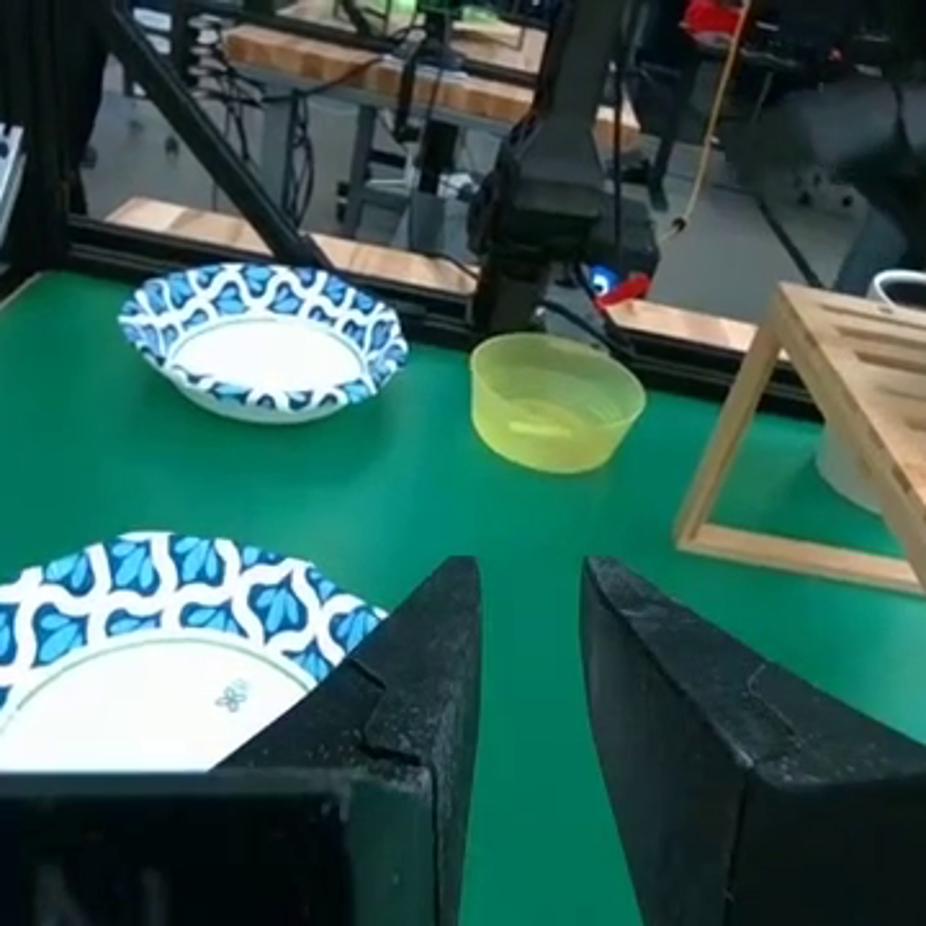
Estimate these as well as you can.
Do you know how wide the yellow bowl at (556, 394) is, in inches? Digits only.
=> 4.7
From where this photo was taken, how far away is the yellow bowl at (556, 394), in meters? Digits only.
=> 0.614
